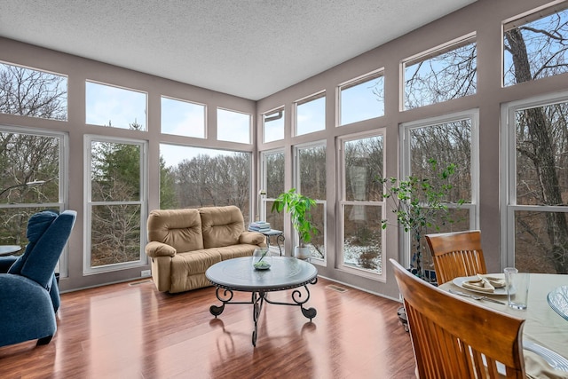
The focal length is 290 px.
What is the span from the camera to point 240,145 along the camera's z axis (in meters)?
5.46

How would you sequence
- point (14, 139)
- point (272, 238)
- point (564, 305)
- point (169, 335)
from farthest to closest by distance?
point (272, 238) > point (14, 139) > point (169, 335) > point (564, 305)

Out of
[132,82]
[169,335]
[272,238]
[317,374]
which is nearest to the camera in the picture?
[317,374]

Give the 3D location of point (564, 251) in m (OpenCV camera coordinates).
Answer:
(2.30, 0.51, 2.38)

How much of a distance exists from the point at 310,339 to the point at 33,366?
208cm

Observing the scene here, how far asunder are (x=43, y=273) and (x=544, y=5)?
15.6 feet

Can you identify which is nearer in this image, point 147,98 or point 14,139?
point 14,139

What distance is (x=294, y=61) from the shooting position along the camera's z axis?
402 centimetres

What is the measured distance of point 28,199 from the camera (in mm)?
3553

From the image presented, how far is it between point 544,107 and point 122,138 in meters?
4.85

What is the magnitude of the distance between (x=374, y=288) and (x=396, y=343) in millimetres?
1238

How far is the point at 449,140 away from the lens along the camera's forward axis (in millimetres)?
3068

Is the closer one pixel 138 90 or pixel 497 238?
pixel 497 238

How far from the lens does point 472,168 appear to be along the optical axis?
9.41 feet

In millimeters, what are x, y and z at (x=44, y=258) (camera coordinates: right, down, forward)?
(-1990, 576, 2426)

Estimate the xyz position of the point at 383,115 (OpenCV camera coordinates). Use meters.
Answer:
(1.23, -0.91, 3.60)

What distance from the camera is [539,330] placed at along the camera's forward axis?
0.97 m

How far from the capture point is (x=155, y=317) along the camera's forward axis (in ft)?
9.70

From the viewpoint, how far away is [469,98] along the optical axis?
9.33 feet

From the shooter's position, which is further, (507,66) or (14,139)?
(14,139)

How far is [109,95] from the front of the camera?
4141 mm

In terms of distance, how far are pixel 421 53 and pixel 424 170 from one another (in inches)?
52.0

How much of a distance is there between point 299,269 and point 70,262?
9.99 feet
